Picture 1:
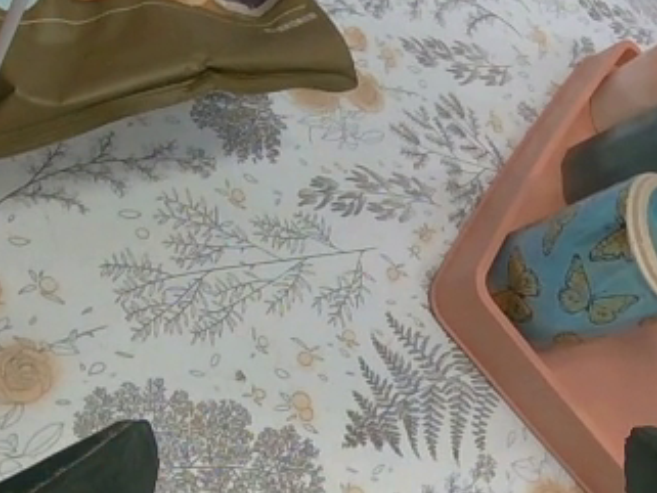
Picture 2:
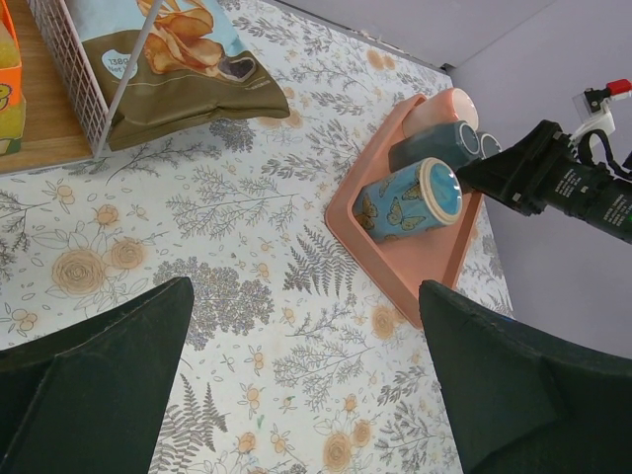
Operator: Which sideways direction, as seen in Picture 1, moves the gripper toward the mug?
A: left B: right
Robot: B
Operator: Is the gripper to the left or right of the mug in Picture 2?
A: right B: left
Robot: B
